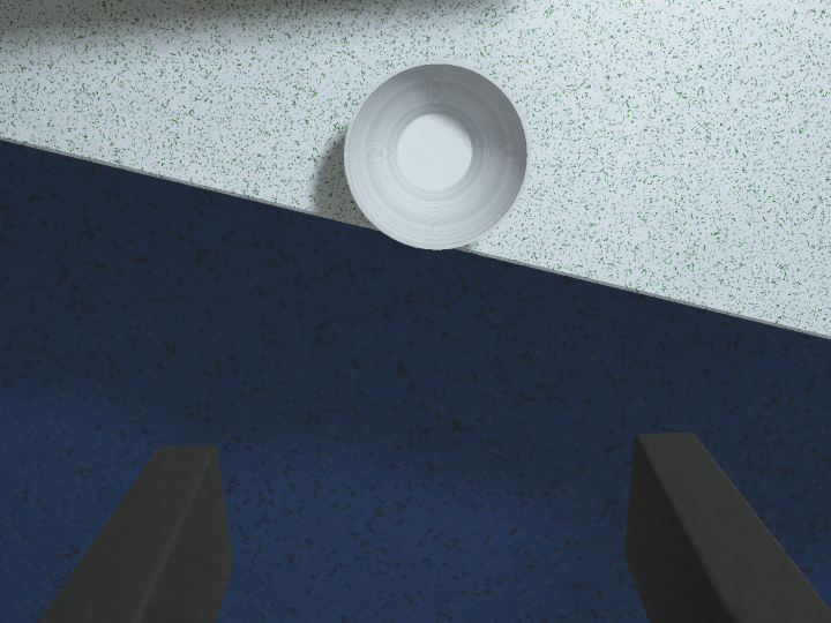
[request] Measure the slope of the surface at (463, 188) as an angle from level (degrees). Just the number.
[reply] 53
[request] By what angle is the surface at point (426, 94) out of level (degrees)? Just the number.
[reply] 56
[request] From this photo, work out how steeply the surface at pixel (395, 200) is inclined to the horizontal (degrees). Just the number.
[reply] 56
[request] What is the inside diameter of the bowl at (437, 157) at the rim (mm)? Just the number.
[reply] 79
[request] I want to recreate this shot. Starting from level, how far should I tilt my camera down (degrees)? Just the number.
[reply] 75
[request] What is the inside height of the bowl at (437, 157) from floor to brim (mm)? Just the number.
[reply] 36
